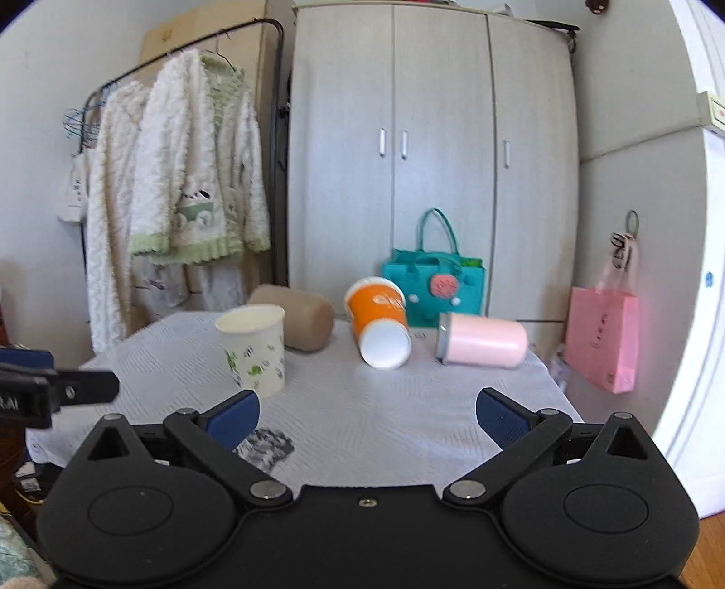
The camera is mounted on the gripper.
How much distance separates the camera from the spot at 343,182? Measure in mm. Around 1052 mm
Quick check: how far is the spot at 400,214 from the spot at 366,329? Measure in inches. Around 30.8 in
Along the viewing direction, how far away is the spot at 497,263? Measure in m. Around 1.108 m
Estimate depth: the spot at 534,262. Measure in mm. Around 1103 mm
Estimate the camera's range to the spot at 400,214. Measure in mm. Around 1075 mm
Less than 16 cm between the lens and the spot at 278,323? No
